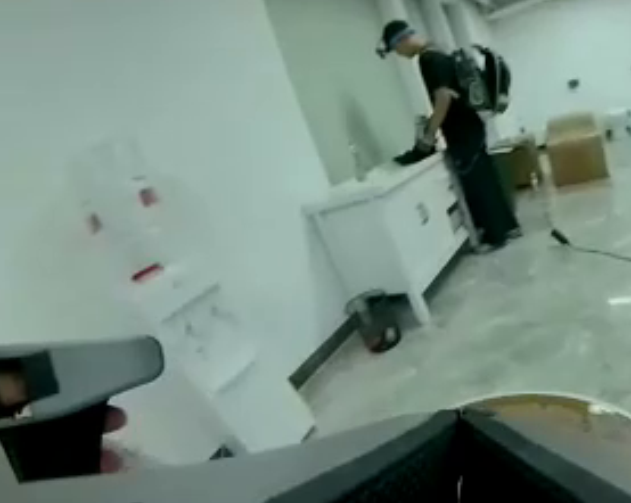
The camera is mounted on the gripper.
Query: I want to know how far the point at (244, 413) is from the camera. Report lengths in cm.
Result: 131 cm
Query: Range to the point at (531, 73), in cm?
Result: 430 cm
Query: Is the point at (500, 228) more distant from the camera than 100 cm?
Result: yes
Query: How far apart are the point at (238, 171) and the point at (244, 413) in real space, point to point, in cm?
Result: 108 cm
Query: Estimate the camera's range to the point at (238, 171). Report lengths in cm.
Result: 176 cm
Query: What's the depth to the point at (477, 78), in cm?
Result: 179 cm
